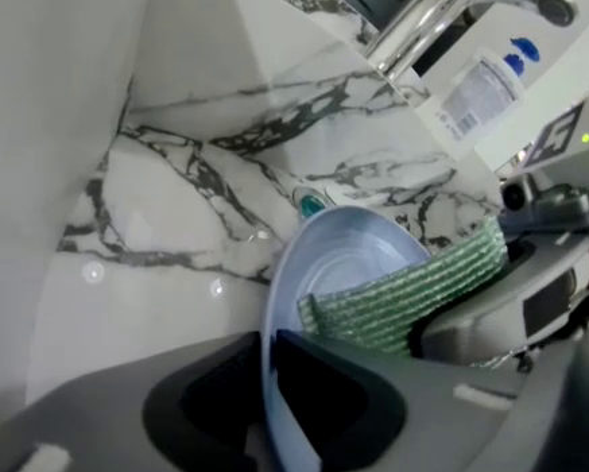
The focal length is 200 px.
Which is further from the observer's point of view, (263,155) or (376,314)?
(263,155)

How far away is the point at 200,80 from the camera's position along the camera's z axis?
0.117m

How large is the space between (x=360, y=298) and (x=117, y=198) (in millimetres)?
150

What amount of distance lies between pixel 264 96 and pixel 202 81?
50 mm

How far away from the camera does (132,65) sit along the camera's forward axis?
8.9 cm

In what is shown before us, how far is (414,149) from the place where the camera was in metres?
0.213

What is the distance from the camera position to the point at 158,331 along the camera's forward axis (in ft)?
0.262

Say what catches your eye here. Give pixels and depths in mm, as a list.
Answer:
- scrubber (409, 293): 91 mm

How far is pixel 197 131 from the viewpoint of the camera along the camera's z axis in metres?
0.154

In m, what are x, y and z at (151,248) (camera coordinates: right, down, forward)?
(-0.079, 0.007, 0.096)

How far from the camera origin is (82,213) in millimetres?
77

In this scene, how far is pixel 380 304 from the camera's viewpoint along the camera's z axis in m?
0.093

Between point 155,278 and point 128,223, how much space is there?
0.124ft

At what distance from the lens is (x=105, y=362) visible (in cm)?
5.8

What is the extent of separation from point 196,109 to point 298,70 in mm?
87

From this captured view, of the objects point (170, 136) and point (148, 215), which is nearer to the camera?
point (148, 215)

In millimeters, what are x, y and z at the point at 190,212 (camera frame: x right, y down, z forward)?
(-69, -16, 123)

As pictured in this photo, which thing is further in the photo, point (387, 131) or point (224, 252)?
point (387, 131)
